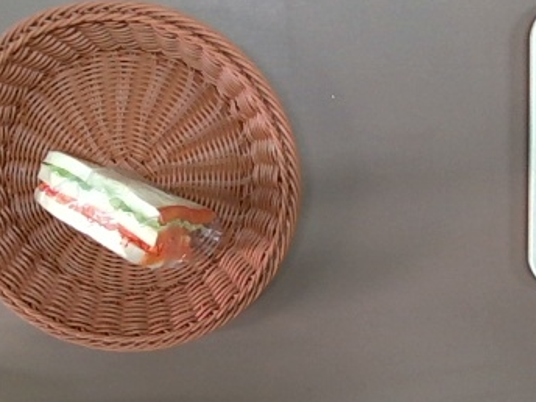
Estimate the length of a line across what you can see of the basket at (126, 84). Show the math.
Physical size ≈ 28.9 cm
Edge pixels: (119, 2), (119, 349)
Size in pixels = 349 − 2 = 347 px
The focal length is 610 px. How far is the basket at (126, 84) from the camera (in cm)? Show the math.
Distance = focal length × physical size / size in pixels = 610 × 28.9 / 347 = 50.8 cm
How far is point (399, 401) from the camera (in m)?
0.607
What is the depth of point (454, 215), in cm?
56.1
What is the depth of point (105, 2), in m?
0.456
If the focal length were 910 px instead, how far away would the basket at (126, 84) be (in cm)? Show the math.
Distance = focal length × physical size / size in pixels = 910 × 28.9 / 347 = 75.8 cm
